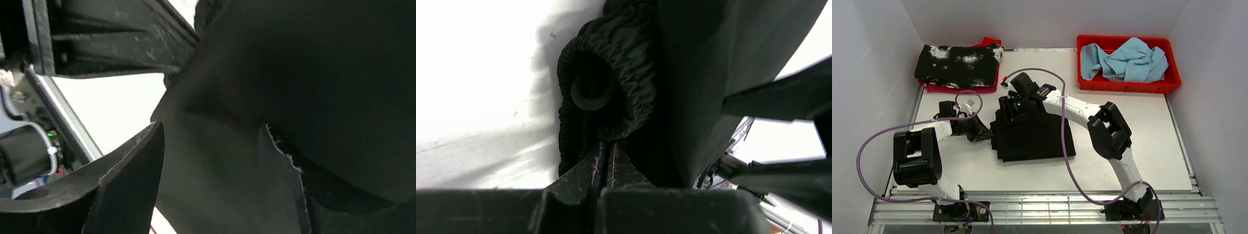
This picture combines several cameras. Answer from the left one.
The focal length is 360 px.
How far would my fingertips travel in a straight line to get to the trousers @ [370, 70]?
About 6.8 cm straight-line.

